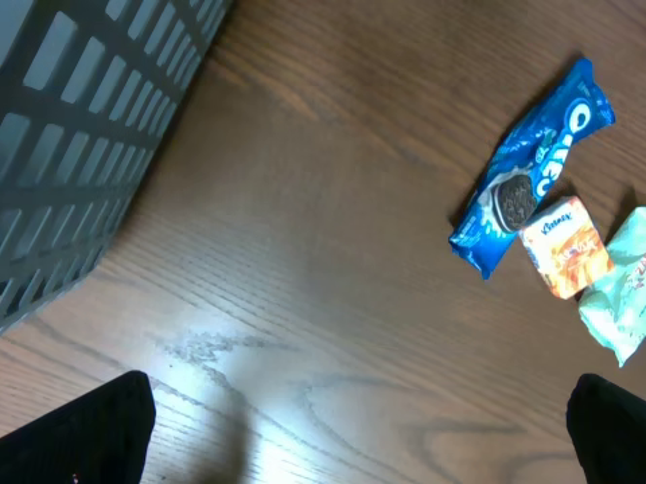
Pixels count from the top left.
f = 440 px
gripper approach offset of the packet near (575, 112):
11.1 inches.
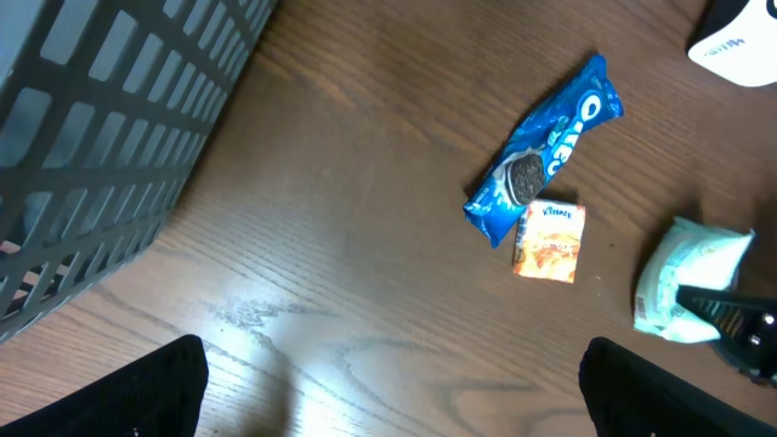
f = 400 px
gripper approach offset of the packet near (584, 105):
10.9 inches.
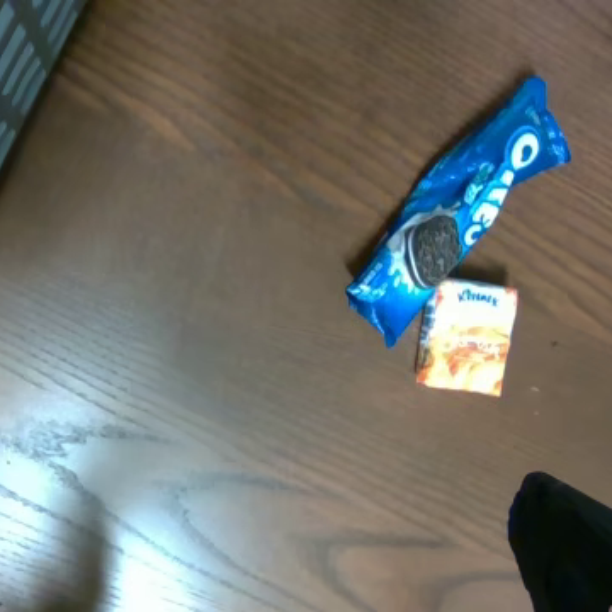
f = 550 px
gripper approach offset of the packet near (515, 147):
10.9 inches.
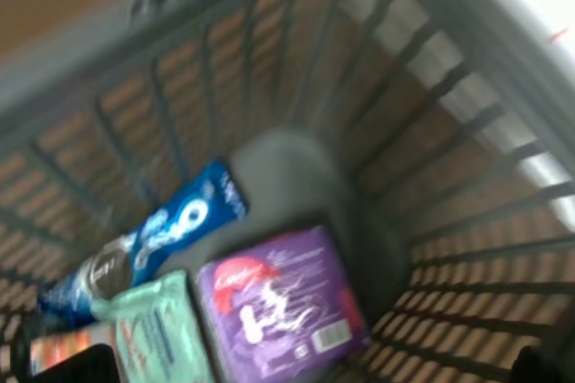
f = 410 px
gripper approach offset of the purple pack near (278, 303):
8.7 inches.
